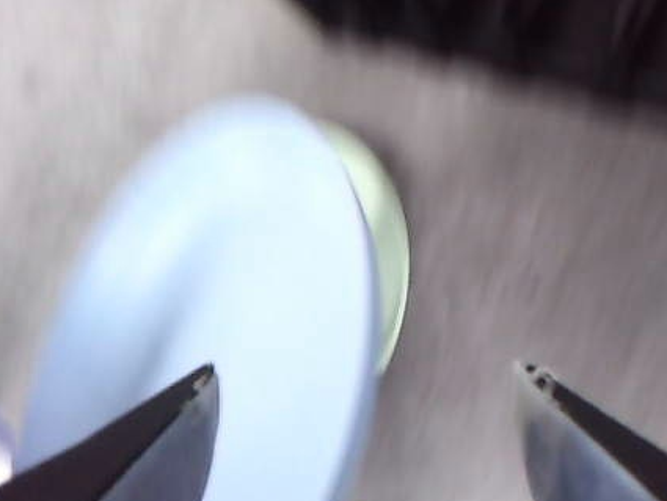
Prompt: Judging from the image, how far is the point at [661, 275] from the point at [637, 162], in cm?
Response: 6.2 centimeters

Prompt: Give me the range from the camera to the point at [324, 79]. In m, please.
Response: 0.484 meters

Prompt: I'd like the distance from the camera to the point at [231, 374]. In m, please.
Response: 0.311 meters

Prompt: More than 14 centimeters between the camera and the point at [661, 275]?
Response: yes

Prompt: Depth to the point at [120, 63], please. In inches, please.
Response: 23.5 inches

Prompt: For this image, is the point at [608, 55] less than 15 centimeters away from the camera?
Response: no

